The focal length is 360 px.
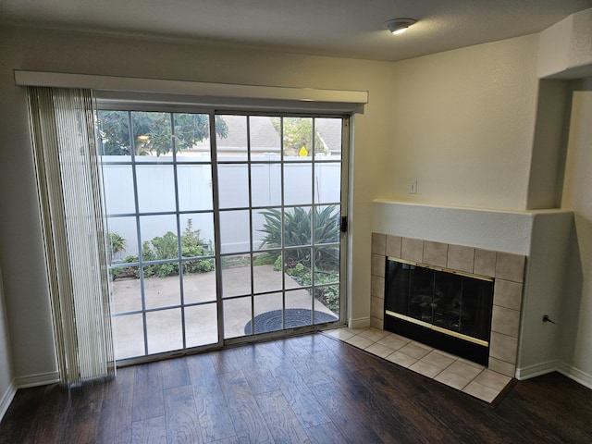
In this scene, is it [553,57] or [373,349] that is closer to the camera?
[553,57]

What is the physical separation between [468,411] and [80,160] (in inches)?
112

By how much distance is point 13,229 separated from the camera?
2248mm

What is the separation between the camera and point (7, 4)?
1756 millimetres

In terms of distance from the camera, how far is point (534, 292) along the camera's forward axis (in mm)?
2424

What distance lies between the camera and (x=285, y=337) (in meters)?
3.11

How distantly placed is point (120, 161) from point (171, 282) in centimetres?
95

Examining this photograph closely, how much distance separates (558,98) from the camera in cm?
239

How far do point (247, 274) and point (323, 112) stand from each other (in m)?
1.47

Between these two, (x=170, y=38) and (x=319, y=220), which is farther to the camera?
(x=319, y=220)

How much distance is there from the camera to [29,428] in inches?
80.1

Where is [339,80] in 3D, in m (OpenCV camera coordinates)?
(0.34, -1.13, 2.84)

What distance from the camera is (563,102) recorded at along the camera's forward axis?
2.40 meters

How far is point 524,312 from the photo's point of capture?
2.43 metres

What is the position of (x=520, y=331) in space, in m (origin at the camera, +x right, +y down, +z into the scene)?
(1.53, 0.75, 2.45)

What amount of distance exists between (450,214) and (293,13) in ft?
5.73

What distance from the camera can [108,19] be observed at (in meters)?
1.99

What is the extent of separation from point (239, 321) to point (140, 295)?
0.81 meters

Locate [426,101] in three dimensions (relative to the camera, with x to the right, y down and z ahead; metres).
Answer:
(1.05, -0.96, 2.86)

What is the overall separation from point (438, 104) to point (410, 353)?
6.44ft
